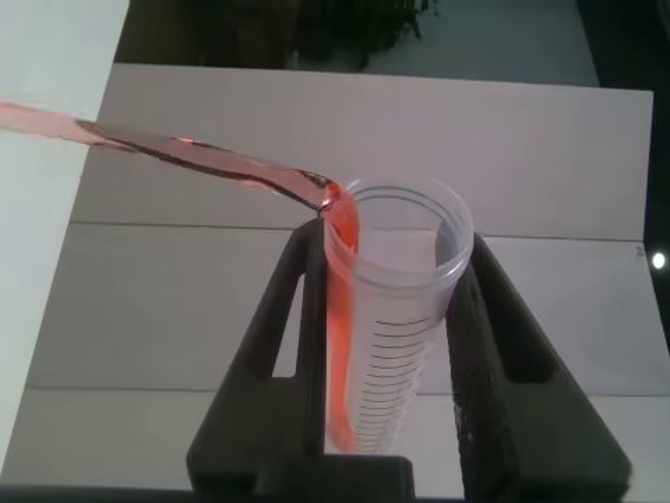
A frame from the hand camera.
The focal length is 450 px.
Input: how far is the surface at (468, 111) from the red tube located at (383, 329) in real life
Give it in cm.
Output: Approx. 112.8 cm
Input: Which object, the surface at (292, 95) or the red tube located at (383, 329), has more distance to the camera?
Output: The surface at (292, 95)
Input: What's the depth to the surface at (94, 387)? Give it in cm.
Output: Approx. 98.0 cm
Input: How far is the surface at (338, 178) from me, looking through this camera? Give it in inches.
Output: Approx. 45.1 in
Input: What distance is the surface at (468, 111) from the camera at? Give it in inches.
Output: Approx. 44.4 in
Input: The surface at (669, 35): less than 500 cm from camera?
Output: Yes
